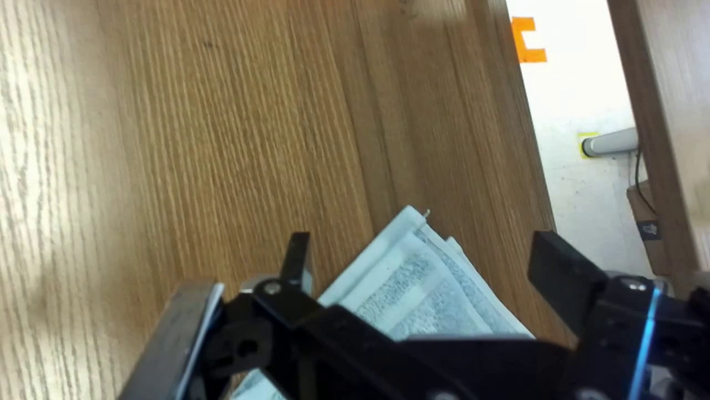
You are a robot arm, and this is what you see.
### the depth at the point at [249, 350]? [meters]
I'd say 0.103 meters.

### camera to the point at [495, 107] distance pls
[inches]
About 13.1 inches.

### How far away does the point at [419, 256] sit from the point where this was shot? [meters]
I'd estimate 0.285 meters.

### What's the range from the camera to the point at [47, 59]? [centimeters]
22.6 centimeters from the camera.

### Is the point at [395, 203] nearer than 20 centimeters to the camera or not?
No

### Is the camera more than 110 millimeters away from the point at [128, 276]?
Yes

